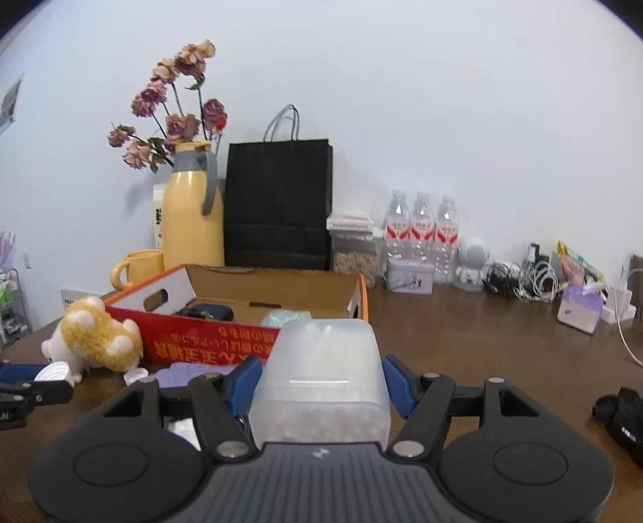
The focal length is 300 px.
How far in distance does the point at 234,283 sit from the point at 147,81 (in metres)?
0.827

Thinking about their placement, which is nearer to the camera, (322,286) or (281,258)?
(322,286)

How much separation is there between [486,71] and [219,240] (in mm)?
826

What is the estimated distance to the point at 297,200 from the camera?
2.111 ft

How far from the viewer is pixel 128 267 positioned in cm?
54.8

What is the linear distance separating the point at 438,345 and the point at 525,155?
0.627 meters

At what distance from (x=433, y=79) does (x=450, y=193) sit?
1.045 feet

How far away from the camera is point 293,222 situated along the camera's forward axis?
658 mm

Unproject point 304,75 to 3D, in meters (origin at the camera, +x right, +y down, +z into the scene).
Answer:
(-0.048, -0.570, 0.644)

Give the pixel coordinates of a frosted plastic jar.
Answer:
(321, 378)

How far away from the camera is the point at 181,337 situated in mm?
298

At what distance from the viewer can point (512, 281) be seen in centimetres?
64.0

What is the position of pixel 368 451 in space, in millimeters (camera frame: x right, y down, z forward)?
(10, 34, 55)

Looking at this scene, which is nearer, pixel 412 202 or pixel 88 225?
pixel 412 202

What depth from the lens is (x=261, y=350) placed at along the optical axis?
0.958ft

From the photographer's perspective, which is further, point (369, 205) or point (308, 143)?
point (369, 205)

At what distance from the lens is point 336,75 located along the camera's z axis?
635 mm

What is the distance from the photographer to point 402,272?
0.633 meters
